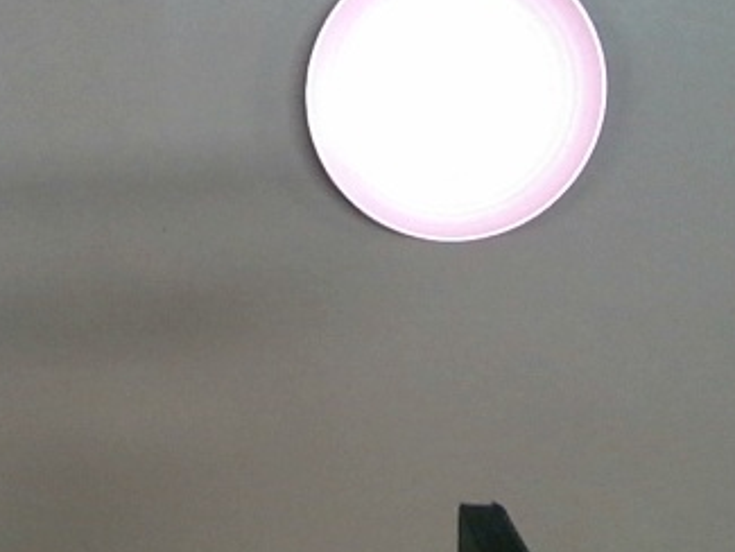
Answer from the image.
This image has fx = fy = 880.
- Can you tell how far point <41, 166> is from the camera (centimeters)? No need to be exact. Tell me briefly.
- Point <41, 166> appears at a camera distance of 60 cm.
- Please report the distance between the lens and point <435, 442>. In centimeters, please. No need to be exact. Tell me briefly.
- The range from the camera to point <435, 442> is 67 cm.
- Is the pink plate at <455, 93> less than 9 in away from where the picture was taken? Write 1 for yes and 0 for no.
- 0
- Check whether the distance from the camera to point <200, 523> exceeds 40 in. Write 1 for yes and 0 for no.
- 0
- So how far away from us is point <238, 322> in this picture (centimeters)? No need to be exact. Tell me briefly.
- Point <238, 322> lies at roughly 64 cm from the camera.
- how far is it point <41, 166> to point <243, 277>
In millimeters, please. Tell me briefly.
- Point <41, 166> and point <243, 277> sit about 166 mm from each other.
